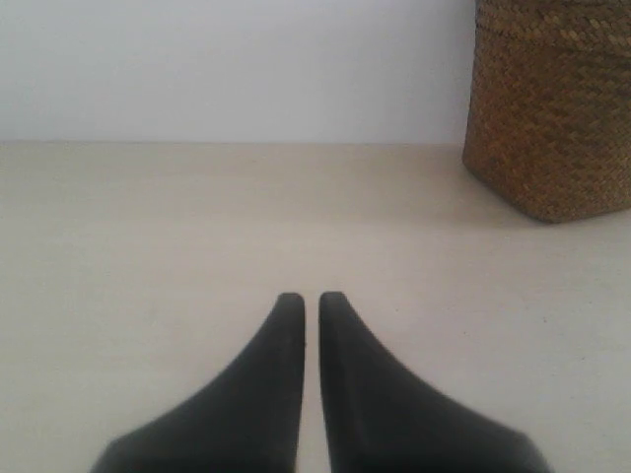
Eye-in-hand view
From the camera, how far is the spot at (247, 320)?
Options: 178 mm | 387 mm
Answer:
387 mm
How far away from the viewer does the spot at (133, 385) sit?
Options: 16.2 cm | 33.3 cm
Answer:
33.3 cm
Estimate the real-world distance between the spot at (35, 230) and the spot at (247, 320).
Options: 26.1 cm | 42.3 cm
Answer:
26.1 cm
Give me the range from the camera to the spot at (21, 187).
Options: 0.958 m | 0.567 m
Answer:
0.567 m
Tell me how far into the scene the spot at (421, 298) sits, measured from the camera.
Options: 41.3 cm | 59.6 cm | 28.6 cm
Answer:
41.3 cm
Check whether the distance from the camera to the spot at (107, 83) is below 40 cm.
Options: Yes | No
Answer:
No
